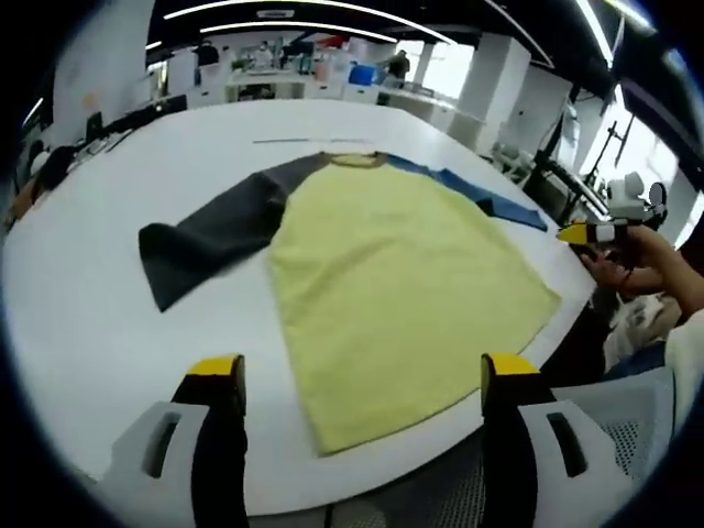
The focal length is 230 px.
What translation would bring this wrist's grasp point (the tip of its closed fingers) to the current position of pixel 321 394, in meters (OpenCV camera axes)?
(-0.026, 0.046, 0.022)

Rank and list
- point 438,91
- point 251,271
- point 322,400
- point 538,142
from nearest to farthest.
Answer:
point 322,400
point 251,271
point 538,142
point 438,91

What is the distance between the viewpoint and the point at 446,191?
1.273 feet

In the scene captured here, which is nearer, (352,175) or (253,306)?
(253,306)

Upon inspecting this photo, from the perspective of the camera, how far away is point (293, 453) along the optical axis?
4.36 inches

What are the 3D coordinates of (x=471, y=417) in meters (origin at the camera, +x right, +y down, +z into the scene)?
(0.093, 0.133, 0.147)

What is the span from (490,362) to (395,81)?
420.1 centimetres

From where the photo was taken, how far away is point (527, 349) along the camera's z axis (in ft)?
0.664

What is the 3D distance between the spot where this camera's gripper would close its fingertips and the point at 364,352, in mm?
57

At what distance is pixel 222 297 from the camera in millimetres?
181

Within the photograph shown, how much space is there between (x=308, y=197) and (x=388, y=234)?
0.390 feet

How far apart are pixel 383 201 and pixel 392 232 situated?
0.067 metres

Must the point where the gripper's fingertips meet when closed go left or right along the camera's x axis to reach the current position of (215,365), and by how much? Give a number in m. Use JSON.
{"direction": "left", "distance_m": 0.062}

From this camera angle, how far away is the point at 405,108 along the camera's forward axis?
9.424ft

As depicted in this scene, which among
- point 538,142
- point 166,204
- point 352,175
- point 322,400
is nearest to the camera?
point 322,400

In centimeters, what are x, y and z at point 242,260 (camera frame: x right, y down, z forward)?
(-11.9, 0.0, 21.3)

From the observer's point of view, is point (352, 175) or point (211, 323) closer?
point (211, 323)

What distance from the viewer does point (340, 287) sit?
214mm

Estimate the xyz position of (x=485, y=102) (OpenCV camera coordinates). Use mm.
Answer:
(2167, -2734, 2958)

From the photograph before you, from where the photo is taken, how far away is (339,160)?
1.320 ft

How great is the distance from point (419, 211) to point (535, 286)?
214 mm

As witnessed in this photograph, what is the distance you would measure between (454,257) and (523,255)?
16.2 cm

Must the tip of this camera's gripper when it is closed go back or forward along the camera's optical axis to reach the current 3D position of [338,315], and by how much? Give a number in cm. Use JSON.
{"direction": "forward", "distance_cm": 7.1}

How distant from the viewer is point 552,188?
1383 mm

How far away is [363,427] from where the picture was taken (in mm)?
134

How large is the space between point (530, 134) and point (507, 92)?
89.9 centimetres

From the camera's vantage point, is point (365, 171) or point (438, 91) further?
point (438, 91)
